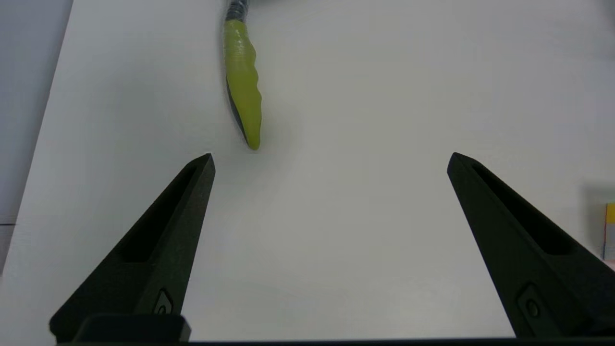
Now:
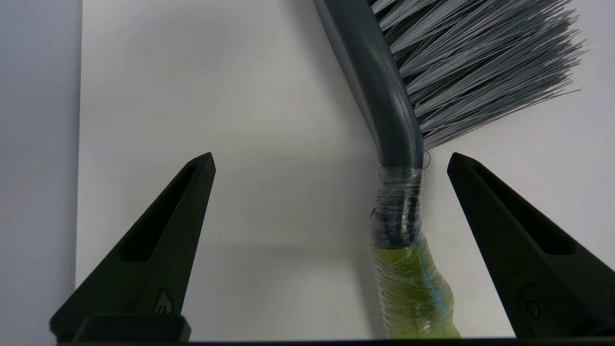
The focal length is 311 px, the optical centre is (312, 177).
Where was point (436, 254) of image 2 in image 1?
[258, 59]
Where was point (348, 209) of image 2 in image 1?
[219, 35]
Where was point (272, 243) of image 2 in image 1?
[177, 47]
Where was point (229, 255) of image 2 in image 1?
[153, 51]
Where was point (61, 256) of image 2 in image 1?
[50, 40]
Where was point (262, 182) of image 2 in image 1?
[177, 18]
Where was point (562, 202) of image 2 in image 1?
[317, 42]
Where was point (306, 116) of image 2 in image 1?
out of view
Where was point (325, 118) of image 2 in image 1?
out of view
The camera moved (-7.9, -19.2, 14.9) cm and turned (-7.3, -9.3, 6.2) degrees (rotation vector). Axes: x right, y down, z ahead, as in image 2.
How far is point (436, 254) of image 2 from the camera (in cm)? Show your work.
In image 1: (258, 59)
Lens distortion: small
With the camera's turn undone = (258, 59) rotated by (7.3, 9.3, -6.2) degrees = (292, 18)
Shift in y = 18 − 254 = -236 px
Pixels from centre = 18 − 177 = -159 px
Depth = (focal length × move down − pixels from centre × move ahead) ÷ shift = (311 × (-19.2) − (-159) × 14.9) ÷ (-236) = (-5971.2 − (-2369.1)) ÷ (-236) = -3602.1 ÷ (-236) = 15.3 cm
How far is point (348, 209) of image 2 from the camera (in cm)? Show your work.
In image 1: (219, 35)
Lens distortion: small
With the camera's turn undone = (219, 35) rotated by (7.3, 9.3, -6.2) degrees = (250, 0)
Shift in y = 0 − 209 = -209 px
Pixels from centre = 0 − 177 = -177 px
Depth = (focal length × move down − pixels from centre × move ahead) ÷ shift = (311 × (-19.2) − (-177) × 14.9) ÷ (-209) = (-5971.2 − (-2637.3)) ÷ (-209) = -3333.9 ÷ (-209) = 16.0 cm
